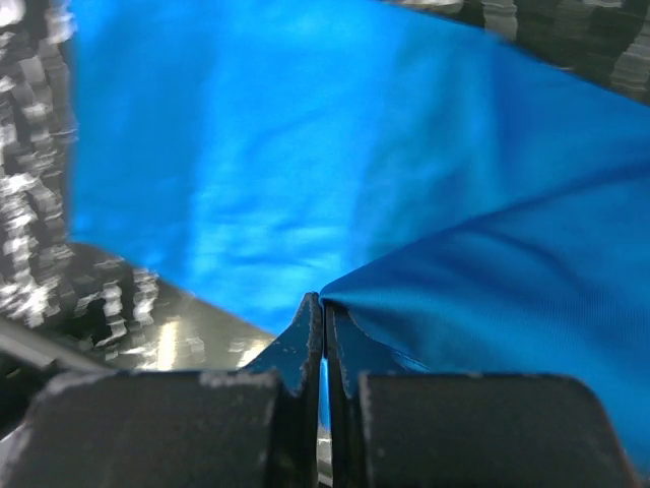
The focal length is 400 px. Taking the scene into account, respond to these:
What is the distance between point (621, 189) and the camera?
21.5 centimetres

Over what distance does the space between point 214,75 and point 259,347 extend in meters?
0.209

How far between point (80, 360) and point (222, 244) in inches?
9.10

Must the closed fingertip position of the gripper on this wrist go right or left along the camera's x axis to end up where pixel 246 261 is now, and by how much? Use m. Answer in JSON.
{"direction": "left", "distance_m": 0.062}

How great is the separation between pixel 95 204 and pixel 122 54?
0.122 metres

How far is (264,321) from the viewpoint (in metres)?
0.319

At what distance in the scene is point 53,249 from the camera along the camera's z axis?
1.183 ft

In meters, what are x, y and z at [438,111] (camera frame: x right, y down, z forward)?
(0.064, -0.080, 0.232)

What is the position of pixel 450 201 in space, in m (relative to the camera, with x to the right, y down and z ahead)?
(0.076, -0.029, 0.248)

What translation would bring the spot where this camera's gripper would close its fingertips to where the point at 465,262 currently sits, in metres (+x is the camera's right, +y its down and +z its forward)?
(0.085, -0.011, 0.094)

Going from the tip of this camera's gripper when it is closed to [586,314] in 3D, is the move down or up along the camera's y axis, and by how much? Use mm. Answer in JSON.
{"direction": "down", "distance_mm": 21}

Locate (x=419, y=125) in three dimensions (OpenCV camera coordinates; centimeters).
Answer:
(5.4, -7.3, 23.8)

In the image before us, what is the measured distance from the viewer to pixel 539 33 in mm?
205

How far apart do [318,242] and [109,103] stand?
186 mm

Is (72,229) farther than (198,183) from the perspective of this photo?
Yes

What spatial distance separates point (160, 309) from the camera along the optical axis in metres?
0.348

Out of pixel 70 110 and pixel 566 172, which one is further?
pixel 70 110

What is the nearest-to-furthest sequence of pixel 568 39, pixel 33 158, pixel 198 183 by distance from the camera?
pixel 568 39, pixel 198 183, pixel 33 158

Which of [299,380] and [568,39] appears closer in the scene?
[299,380]

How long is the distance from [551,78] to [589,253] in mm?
102

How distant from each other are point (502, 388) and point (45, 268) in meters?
0.442

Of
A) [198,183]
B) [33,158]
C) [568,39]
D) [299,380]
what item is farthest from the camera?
[33,158]

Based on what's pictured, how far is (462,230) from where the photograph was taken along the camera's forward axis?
24.9 cm

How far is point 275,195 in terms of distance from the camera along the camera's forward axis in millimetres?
278

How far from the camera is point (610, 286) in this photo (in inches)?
9.19

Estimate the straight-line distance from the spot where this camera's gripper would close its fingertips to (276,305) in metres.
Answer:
0.168

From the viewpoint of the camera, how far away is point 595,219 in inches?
8.83
